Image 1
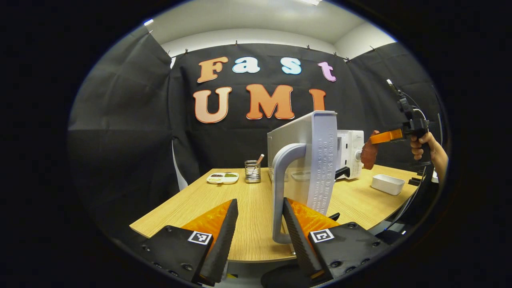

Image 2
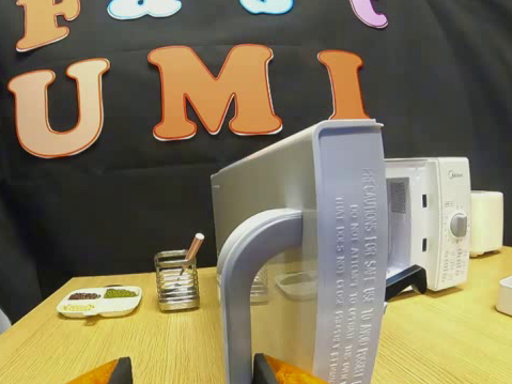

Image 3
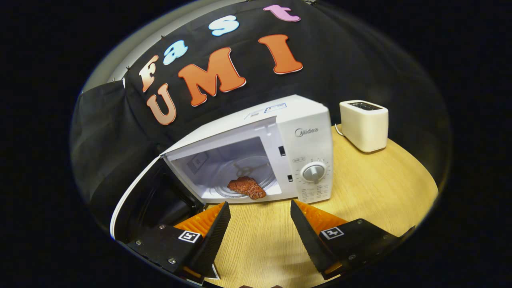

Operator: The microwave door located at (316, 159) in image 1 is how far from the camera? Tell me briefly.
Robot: Its depth is about 12.0 cm.
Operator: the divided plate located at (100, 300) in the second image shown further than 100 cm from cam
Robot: no
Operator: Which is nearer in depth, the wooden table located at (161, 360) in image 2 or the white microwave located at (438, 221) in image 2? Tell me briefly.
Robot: Pretty sure it's the wooden table.
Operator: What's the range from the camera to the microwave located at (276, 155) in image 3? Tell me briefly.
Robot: Roughly 25.4 cm.
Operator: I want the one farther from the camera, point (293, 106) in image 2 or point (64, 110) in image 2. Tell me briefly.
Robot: Point (293, 106) in image 2, it's more distant.
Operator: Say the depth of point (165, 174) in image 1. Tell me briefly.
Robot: That's 79.5 cm.
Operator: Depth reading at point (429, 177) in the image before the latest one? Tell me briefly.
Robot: About 50.5 cm from the camera.
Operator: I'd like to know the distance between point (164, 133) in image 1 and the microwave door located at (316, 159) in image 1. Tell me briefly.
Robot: Approximately 101.5 cm.
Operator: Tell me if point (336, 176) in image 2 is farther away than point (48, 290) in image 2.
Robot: no
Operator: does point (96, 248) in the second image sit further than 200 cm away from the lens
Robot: no
